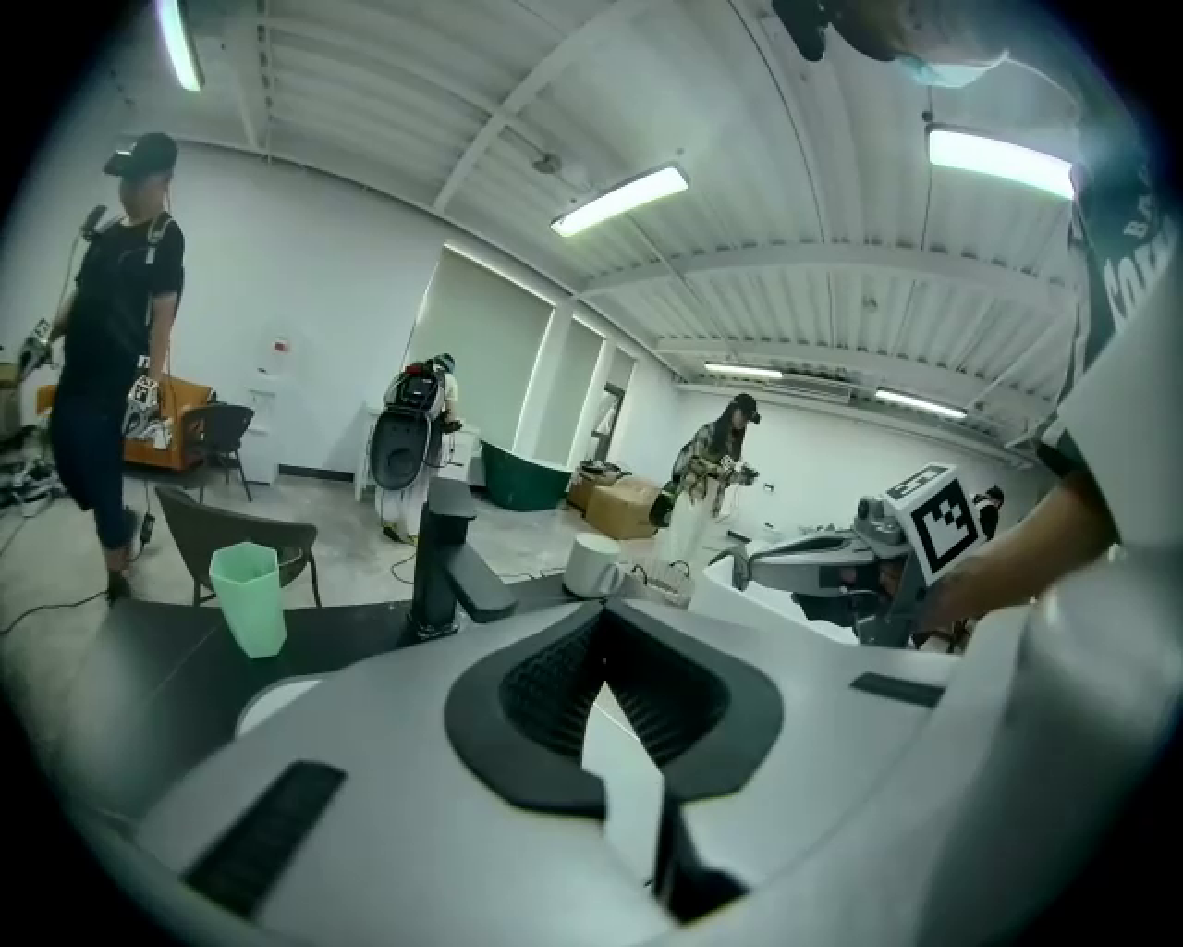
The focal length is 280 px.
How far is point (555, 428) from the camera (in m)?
3.891
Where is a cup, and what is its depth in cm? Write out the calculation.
Location: (594, 578)
Edge pixels: (568, 560), (623, 575)
Size in pixels = sqrt((623 - 568)^2 + (575 - 560)^2) = 57 px
True size ≈ 9.8 cm
Distance from the camera = focal length * true size / size in pixels = 280 * 9.8 / 57 = 48.1 cm
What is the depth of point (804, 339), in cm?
271.0
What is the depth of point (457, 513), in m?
0.233
